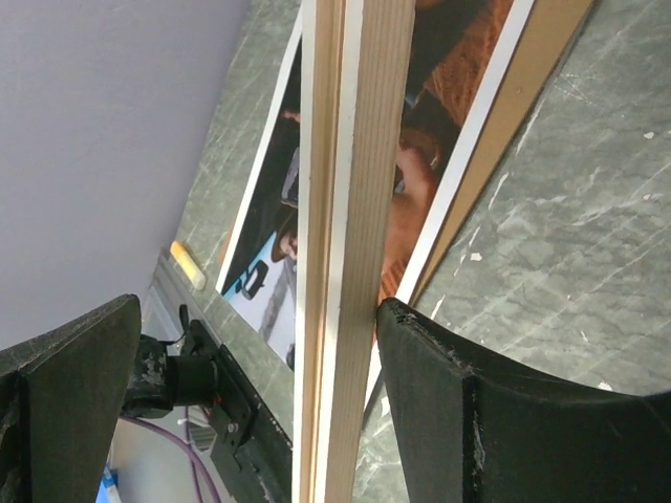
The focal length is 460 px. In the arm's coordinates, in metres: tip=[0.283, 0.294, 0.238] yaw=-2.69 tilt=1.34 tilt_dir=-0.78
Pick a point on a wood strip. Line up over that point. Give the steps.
Wood strip: at (358, 30)
Where the gripper would land: (569, 343)
Gap right in the image ~ 0.062 m, ignoring height (the point only appears left of the landing spot because of the viewpoint)
Gap up in the image ~ 0.059 m
Image right, in the arm's axes = (cos(yaw), sin(yaw)) = (cos(-2.69), sin(-2.69)) = (-0.900, -0.436)
Image up, in the arm's axes = (-sin(yaw), cos(yaw)) = (0.436, -0.900)
Move = gap right * image right + gap up * image up = 0.062 * (-0.900, -0.436) + 0.059 * (0.436, -0.900) = (-0.030, -0.080) m
Target = tip + move = (0.283, 0.294) + (-0.030, -0.080) = (0.253, 0.214) m
Distance to move = sqrt((-0.030)**2 + (-0.080)**2) = 0.085 m
Lined up before moving (within 0.02 m)? 0.085 >= 0.02, so no
